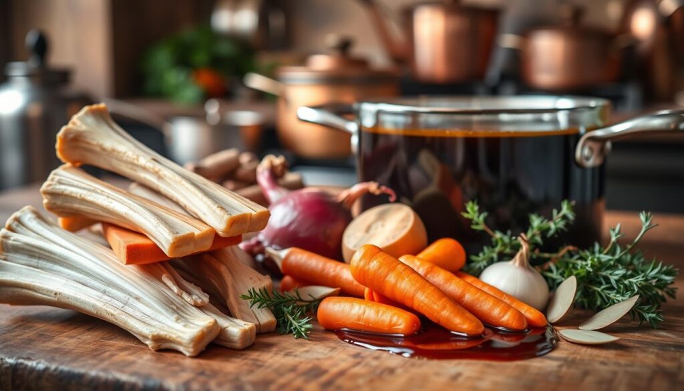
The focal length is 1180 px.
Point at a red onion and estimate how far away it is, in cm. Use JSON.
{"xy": [306, 214], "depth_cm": 95.5}
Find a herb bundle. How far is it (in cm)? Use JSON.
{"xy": [586, 264], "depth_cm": 87.3}
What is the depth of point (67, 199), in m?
0.884
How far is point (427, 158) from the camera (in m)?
0.942
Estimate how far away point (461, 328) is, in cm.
81.2
